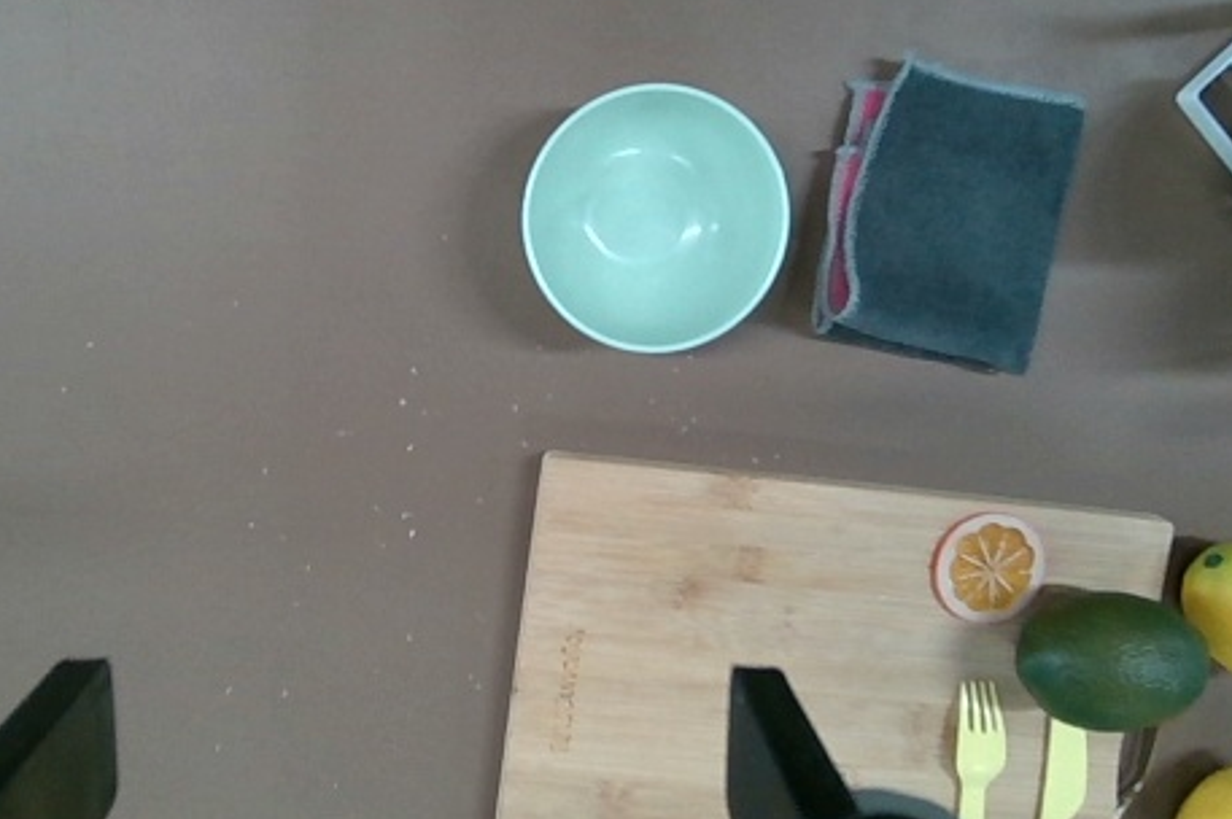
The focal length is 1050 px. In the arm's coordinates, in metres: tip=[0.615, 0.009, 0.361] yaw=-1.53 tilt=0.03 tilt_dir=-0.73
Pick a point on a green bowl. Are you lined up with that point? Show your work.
Green bowl: at (659, 214)
Going straight down, the gripper lands at: (454, 365)
Gap right in the picture ≈ 0.100 m
Gap up in the picture ≈ 0.075 m
Picture right, in the arm's axes = (cos(yaw), sin(yaw)) = (cos(-1.53), sin(-1.53)) = (0.041, -0.999)
Picture up, in the arm's axes = (-sin(yaw), cos(yaw)) = (0.999, 0.041)
Move = gap right × picture right + gap up × picture up = 0.100 × (0.041, -0.999) + 0.075 × (0.999, 0.041) = (0.079, -0.097) m
New position = tip + move = (0.615, 0.009) + (0.079, -0.097) = (0.694, -0.088) m
Length of the move = √(0.079² + (-0.097)²) = 0.125 m
Lined up (within 0.02 m)? 0.125 ≥ 0.02, so no
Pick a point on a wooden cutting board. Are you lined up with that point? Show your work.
Wooden cutting board: at (669, 575)
Going straight down, the gripper lands at: (454, 365)
Gap right in the picture ≈ 0.108 m
Gap up in the picture ≈ -0.106 m
Picture right, in the arm's axes = (cos(yaw), sin(yaw)) = (cos(-1.53), sin(-1.53)) = (0.041, -0.999)
Picture up, in the arm's axes = (-sin(yaw), cos(yaw)) = (0.999, 0.041)
Move = gap right × picture right + gap up × picture up = 0.108 × (0.041, -0.999) + (-0.106) × (0.999, 0.041) = (-0.101, -0.112) m
New position = tip + move = (0.615, 0.009) + (-0.101, -0.112) = (0.514, -0.103) m
Length of the move = √((-0.101)² + (-0.112)²) = 0.151 m
Lined up (within 0.02 m)? 0.151 ≥ 0.02, so no
